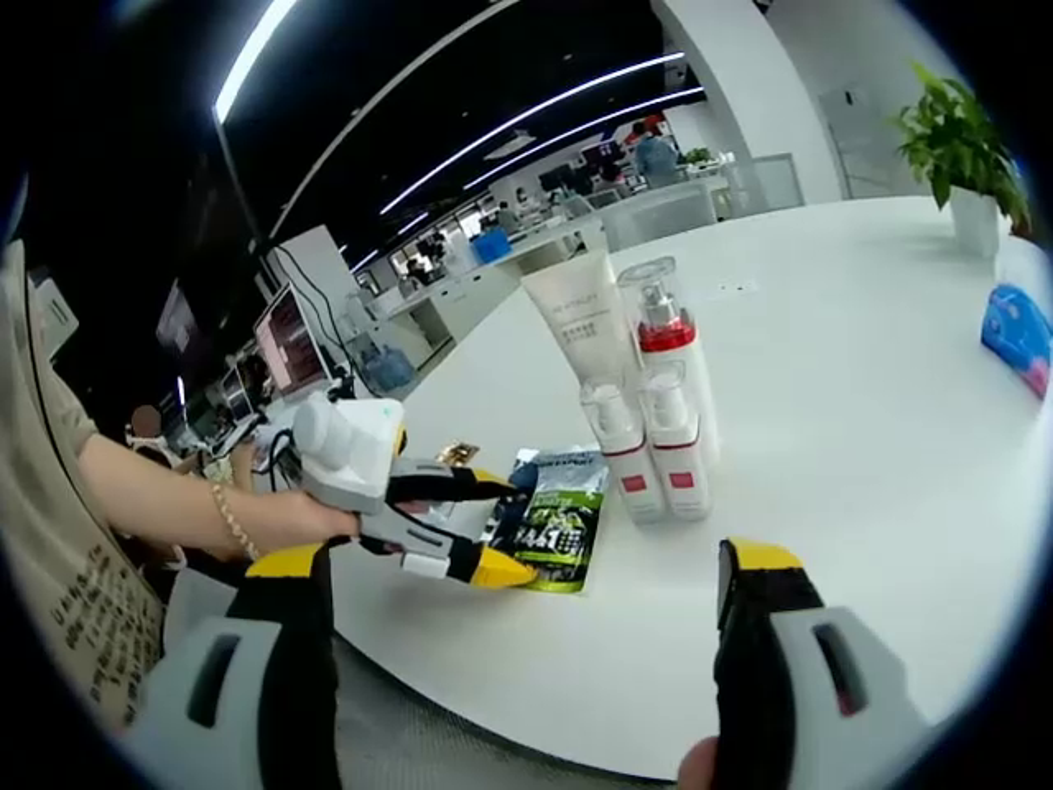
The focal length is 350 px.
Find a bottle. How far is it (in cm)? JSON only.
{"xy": [670, 415], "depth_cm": 17.6}
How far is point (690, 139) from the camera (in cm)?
356.8
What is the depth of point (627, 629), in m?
0.176
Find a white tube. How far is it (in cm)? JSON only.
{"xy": [576, 297], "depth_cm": 21.2}
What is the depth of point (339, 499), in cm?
20.2
